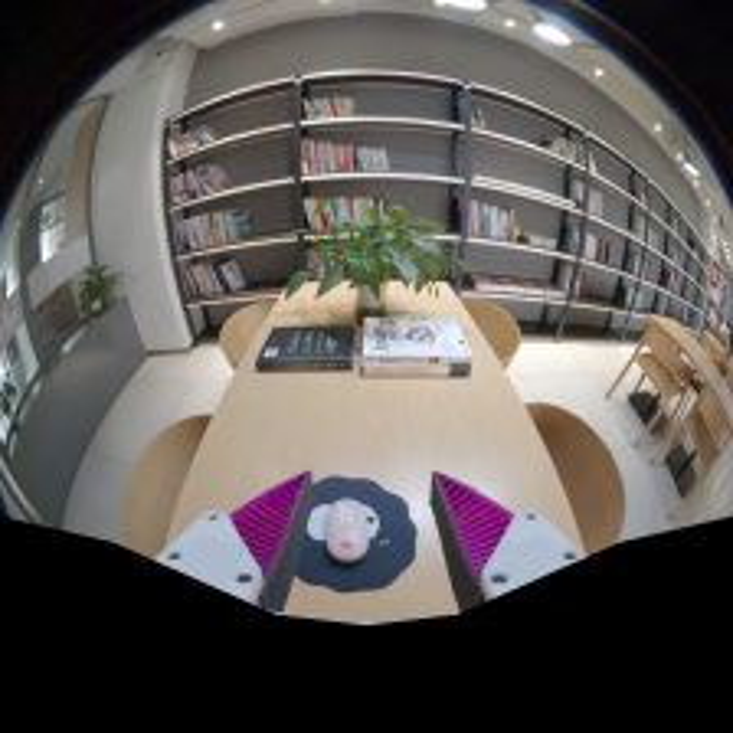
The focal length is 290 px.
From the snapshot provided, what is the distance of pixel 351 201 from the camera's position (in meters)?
1.764

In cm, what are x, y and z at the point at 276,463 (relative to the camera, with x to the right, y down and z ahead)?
(-16.3, 17.6, 47.8)

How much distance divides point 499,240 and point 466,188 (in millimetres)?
506

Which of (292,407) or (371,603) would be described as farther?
(292,407)

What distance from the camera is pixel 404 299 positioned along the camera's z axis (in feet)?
3.475

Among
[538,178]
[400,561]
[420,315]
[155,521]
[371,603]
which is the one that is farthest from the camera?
[538,178]

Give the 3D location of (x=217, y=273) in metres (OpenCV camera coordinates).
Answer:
(-1.216, -0.750, 2.018)

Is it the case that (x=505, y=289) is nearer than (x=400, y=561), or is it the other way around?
(x=400, y=561)

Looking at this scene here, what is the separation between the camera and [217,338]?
91.07 inches

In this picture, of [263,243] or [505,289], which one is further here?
[505,289]

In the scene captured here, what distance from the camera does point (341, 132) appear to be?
60.81 inches

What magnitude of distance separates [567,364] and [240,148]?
3.205 metres

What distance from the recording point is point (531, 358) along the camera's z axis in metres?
2.089

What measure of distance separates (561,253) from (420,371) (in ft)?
6.768

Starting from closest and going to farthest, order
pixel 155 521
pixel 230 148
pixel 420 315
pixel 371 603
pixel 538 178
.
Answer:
pixel 371 603, pixel 155 521, pixel 420 315, pixel 230 148, pixel 538 178

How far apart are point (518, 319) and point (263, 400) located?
2638 mm

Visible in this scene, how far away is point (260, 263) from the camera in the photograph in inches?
85.45

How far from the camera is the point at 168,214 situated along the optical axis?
1.548 meters

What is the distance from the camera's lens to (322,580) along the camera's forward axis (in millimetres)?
308

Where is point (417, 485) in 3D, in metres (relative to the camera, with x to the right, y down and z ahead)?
(0.083, 0.200, 0.444)

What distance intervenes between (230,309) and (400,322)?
7.184ft

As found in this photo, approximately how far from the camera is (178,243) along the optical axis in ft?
5.977

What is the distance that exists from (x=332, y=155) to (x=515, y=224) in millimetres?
1453
